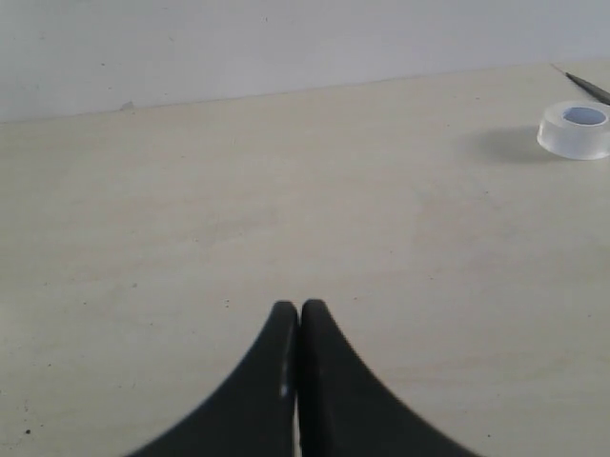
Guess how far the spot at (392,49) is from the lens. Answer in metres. about 0.667 metres
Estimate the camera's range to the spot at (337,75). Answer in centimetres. about 68.6 centimetres
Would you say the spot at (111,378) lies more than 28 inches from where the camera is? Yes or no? no
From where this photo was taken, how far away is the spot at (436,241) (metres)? about 0.396 metres
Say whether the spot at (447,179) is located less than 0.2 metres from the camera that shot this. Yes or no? no
